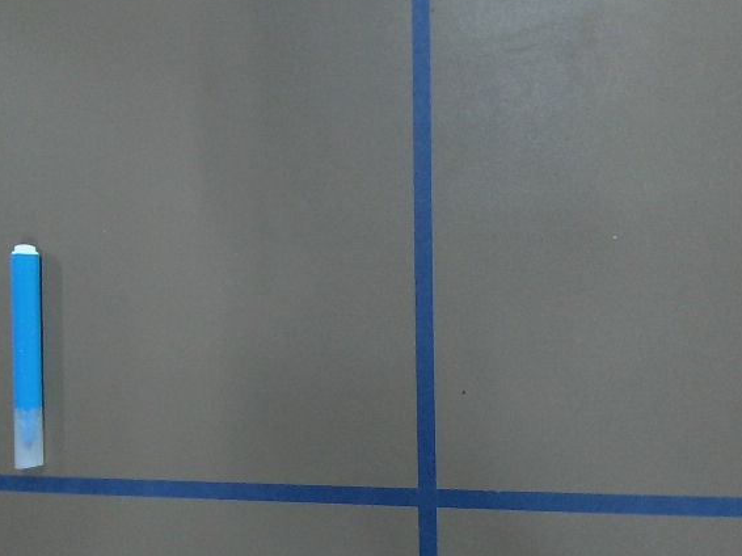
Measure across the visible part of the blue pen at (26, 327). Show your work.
Real span ~ 13.6 cm
Edges: (25, 244), (30, 468)
Span in the image = sqrt((30 - 25)**2 + (468 - 244)**2) = 224 px
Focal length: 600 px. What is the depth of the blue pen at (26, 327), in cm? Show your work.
Depth = focal length * real span / span in the image = 600 * 13.6 / 224 = 36.4 cm
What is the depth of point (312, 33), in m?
0.35
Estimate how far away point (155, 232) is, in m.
0.36
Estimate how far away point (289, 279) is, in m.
0.35
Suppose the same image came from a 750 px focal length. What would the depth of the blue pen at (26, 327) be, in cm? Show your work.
Depth = focal length * real span / span in the image = 750 * 13.6 / 224 = 45.5 cm
